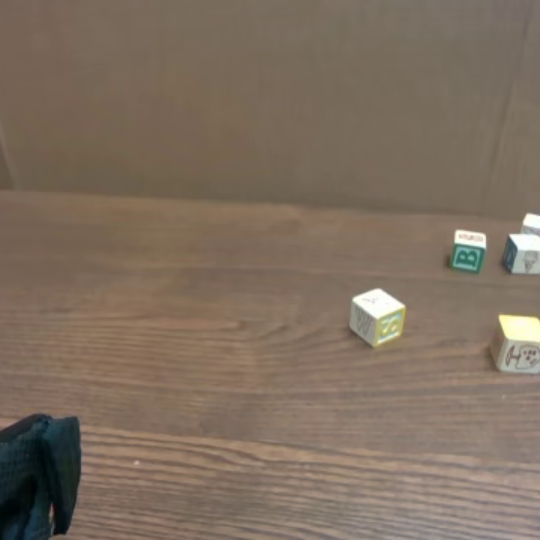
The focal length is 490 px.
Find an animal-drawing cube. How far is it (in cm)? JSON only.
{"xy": [519, 342], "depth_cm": 34.8}
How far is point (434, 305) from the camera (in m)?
0.435
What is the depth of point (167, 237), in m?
0.540
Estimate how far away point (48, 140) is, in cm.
65.6
